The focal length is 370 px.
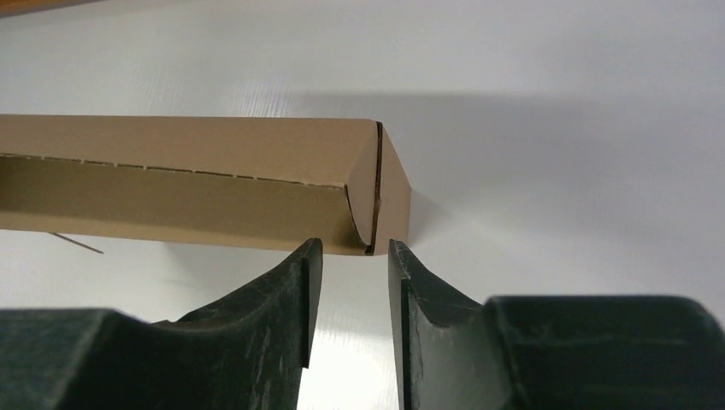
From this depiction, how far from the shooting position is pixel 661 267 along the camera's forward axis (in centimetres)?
30.1

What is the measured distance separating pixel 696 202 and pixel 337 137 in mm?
315

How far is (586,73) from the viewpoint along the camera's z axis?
0.330m

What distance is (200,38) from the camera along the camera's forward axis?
1.324 ft

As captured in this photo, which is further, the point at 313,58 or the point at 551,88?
the point at 313,58

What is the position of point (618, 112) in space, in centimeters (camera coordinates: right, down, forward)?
(21.8, -8.0, 32.1)

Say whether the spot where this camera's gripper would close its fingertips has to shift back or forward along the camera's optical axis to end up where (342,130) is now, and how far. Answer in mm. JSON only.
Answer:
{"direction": "forward", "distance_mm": 26}

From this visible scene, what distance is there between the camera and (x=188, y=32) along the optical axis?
408 millimetres

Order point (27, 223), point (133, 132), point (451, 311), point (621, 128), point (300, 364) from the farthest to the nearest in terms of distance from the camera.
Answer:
point (621, 128) → point (27, 223) → point (133, 132) → point (300, 364) → point (451, 311)

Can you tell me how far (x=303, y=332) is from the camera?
0.118 m

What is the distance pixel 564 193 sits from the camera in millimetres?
321

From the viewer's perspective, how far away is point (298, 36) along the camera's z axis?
38.4 centimetres

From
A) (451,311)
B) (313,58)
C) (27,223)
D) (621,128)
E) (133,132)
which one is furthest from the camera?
(313,58)

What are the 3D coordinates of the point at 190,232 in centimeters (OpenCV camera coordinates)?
(-10.3, 1.7, 21.1)

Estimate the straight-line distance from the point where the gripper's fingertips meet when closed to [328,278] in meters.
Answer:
0.207

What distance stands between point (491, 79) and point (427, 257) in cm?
17.6

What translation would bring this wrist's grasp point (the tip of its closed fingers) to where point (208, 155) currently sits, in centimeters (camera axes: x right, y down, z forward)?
(-6.5, -4.0, 1.3)

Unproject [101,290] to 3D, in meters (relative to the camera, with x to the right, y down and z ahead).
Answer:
(-0.282, 0.092, 0.386)

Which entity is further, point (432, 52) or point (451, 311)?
point (432, 52)

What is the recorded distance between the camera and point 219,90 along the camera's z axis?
1.286ft

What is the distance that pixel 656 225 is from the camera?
12.03 inches

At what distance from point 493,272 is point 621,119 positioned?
0.175 metres

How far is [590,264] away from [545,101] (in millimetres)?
148

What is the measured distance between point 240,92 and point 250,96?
0.043 ft

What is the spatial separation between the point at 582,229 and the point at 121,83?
499mm

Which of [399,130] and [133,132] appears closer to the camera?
[133,132]

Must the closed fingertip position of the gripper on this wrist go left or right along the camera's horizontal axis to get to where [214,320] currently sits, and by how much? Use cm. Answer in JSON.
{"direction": "left", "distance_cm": 2.4}
